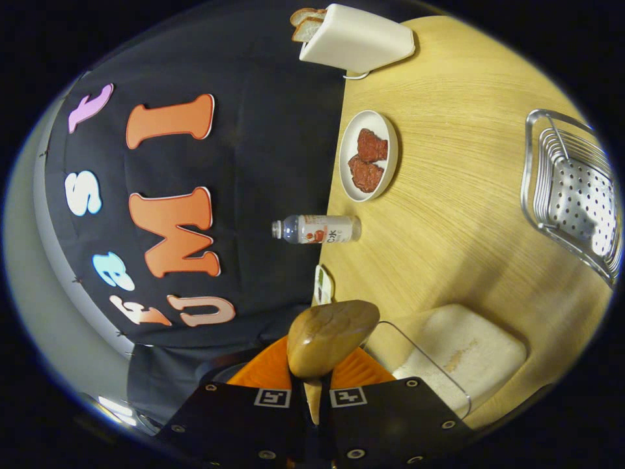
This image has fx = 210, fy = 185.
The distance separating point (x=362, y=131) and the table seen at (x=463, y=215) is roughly 292 mm.
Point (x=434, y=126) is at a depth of 222 mm.
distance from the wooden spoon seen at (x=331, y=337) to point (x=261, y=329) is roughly 1106 mm
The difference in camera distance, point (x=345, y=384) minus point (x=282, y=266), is -732 mm.
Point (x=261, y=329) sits 1002 mm from the camera.
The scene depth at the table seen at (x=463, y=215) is 204 mm.
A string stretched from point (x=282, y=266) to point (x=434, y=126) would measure 726 mm.
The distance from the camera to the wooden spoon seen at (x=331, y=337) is 75 mm.
